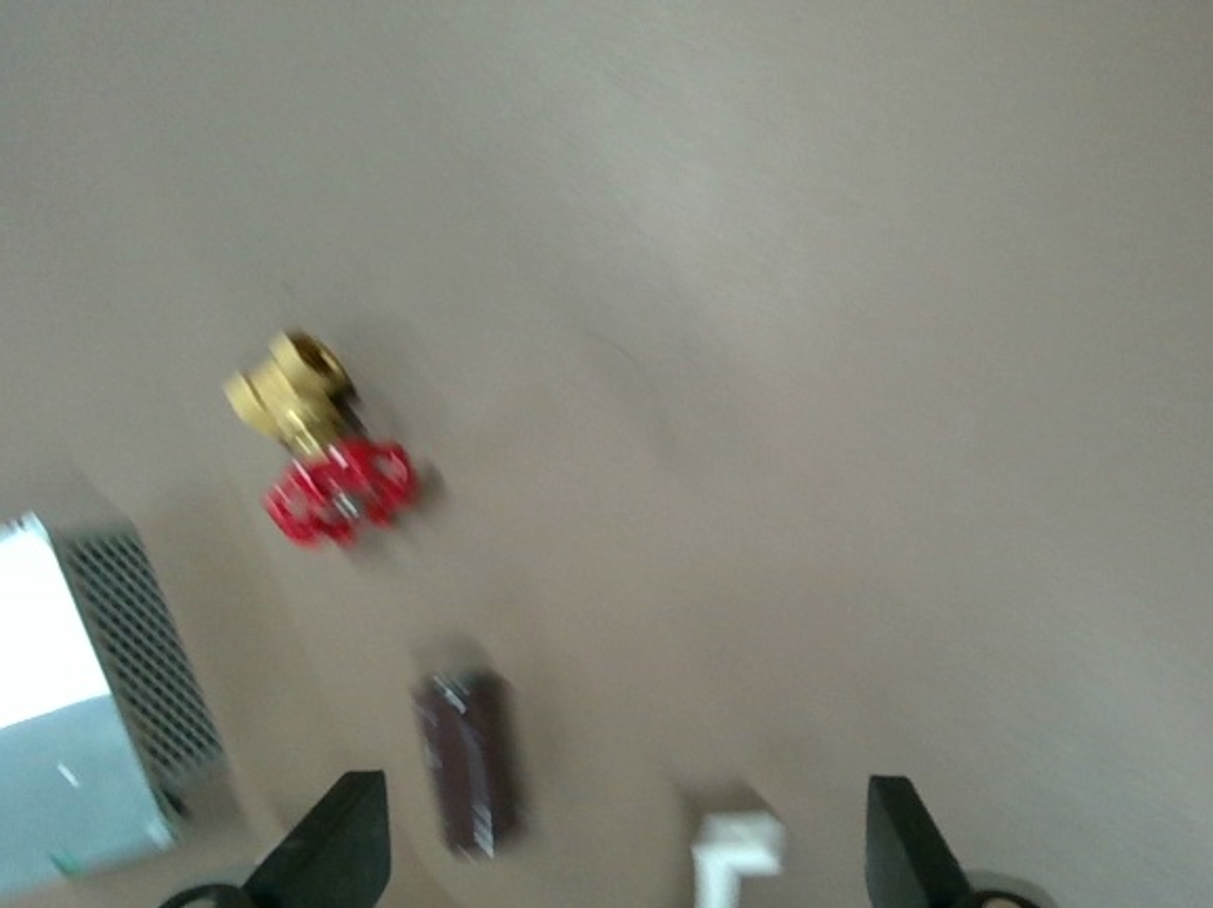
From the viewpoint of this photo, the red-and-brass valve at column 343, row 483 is 27.2 cm away.
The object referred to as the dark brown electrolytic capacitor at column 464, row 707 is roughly 6.8 cm long.
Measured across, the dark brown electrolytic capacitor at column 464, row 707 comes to 3.1 cm.
